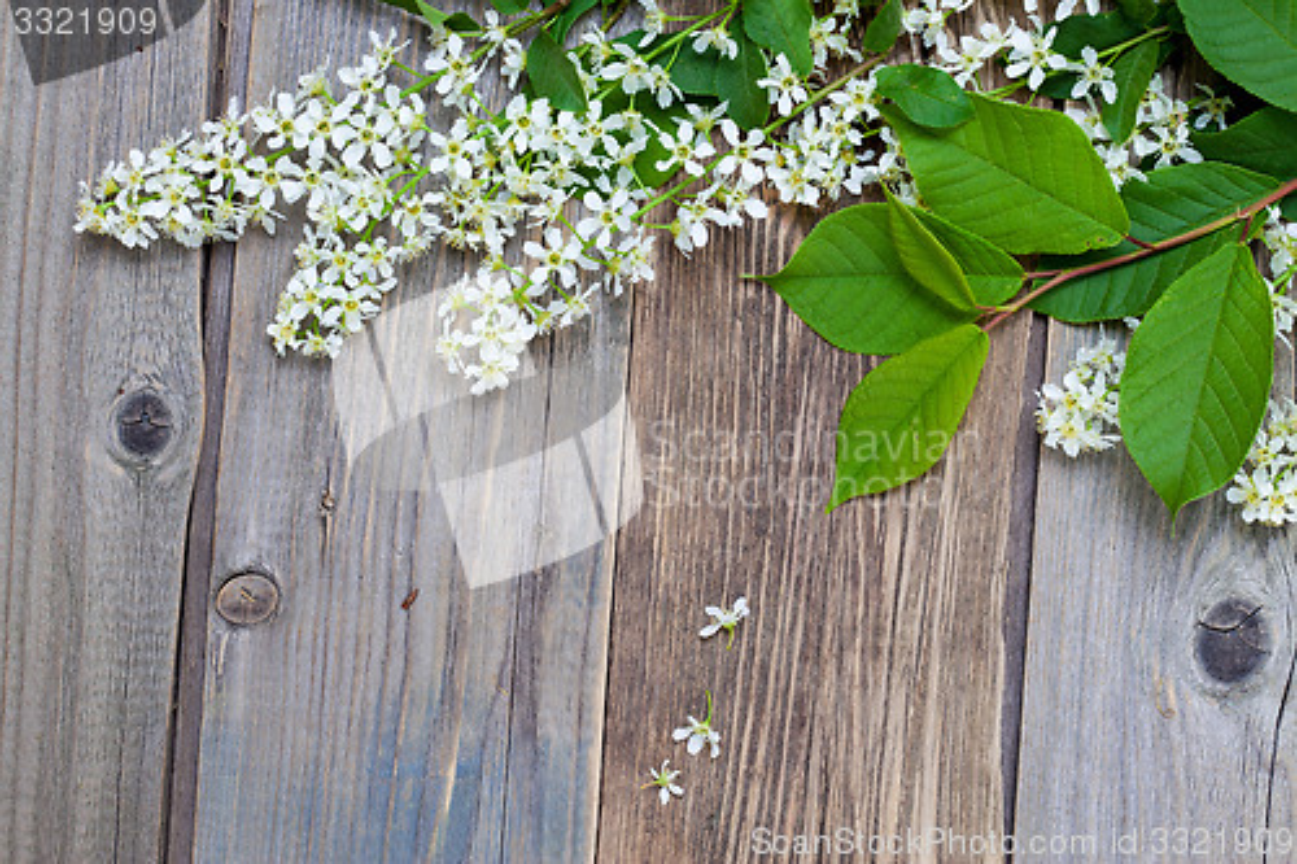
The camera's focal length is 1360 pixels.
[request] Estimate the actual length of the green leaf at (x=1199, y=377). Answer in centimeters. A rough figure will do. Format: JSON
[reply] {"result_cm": 7}
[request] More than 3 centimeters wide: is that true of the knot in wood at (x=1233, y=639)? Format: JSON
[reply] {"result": false}
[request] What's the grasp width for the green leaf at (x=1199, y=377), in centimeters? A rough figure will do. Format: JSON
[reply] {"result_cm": 4}
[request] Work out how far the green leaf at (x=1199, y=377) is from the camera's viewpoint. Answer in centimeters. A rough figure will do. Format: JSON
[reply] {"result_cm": 34}
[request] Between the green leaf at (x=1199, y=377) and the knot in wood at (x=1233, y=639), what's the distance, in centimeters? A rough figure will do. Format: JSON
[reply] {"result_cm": 8}
